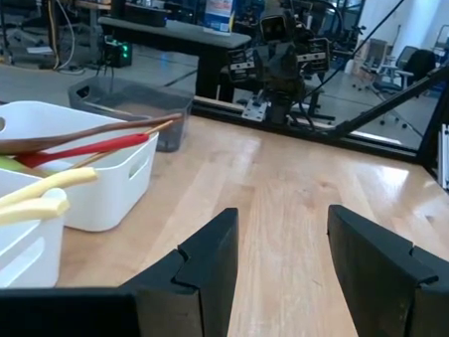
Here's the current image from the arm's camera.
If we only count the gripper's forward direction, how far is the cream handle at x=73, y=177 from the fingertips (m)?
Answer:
0.156 m from the fingertips.
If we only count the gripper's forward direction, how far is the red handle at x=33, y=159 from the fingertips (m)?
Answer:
0.259 m from the fingertips.
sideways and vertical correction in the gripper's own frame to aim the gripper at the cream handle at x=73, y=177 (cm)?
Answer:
Move 16.3 cm left and 5.1 cm down.
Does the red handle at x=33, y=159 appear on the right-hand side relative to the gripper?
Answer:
no
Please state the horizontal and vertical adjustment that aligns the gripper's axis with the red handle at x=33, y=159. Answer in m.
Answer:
Go 0.270 m left and 0.072 m down.
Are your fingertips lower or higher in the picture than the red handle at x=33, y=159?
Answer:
In the picture, the fingertips appear lower than the red handle at x=33, y=159.
